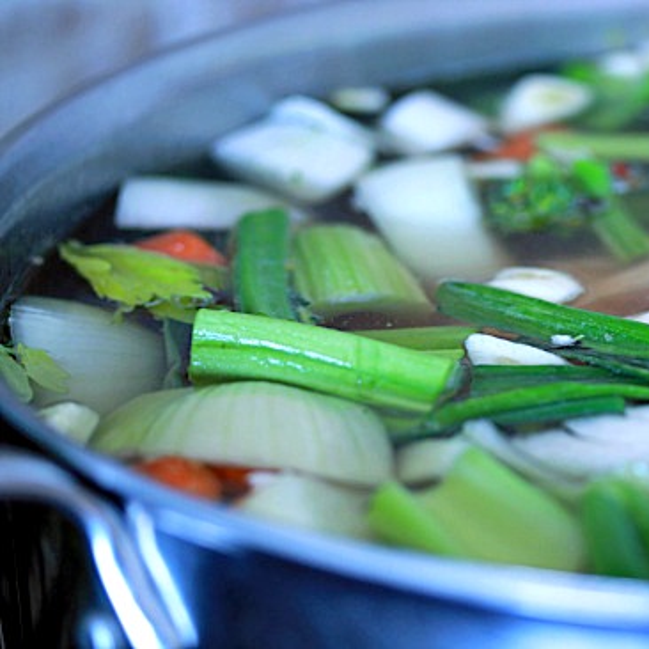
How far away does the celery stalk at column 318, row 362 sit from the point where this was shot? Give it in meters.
roughly 0.437 m
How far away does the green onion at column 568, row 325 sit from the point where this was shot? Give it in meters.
roughly 0.455 m
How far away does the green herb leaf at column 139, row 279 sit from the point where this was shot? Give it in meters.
roughly 0.494 m
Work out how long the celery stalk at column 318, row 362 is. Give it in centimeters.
roughly 5.8 cm
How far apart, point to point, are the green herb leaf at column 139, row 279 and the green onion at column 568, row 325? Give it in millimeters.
roughly 114 mm
